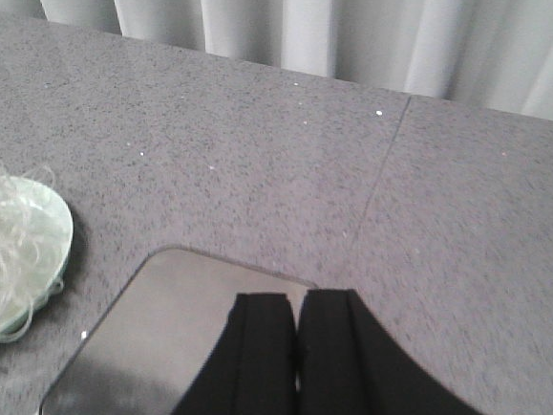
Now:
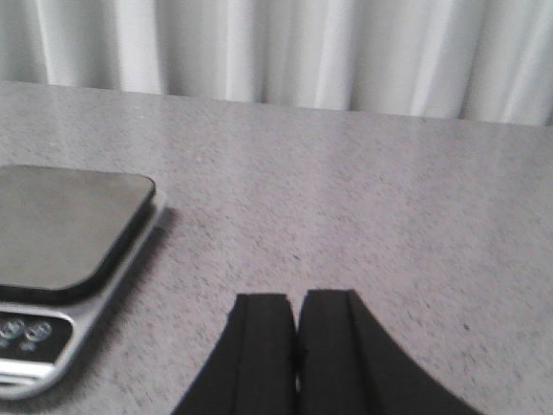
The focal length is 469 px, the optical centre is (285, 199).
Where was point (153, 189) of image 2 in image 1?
hidden
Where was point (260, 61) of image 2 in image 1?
[458, 48]
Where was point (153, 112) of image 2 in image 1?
[318, 113]
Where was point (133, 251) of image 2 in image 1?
out of view
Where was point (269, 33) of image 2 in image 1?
[478, 11]
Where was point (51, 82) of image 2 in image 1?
[208, 51]
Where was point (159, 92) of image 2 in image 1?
[324, 74]
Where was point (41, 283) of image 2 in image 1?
out of view
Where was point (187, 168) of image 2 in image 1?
[359, 231]
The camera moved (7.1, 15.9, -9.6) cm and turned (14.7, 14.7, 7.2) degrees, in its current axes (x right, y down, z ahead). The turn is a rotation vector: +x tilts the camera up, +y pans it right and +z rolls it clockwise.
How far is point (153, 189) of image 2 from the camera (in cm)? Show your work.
In image 1: hidden, so can't triangulate
Depth ≈ 36.6 cm
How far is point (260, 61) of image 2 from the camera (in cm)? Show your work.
In image 1: (458, 48)
Lens distortion: small
Corrected for the turn = (458, 48) rotated by (-14.7, -14.7, -7.2) degrees = (314, 167)
Shift in y = 167 − 61 = 106 px
Pixels from centre = 167 − 199 = -32 px
Depth = (focal length × move down − pixels from centre × move ahead) / shift = (469 × 15.9 − (-32) × (-9.6)) / 106 = (7457.1 − 307.2) / 106 = 7149.9 / 106 = 67.5 cm
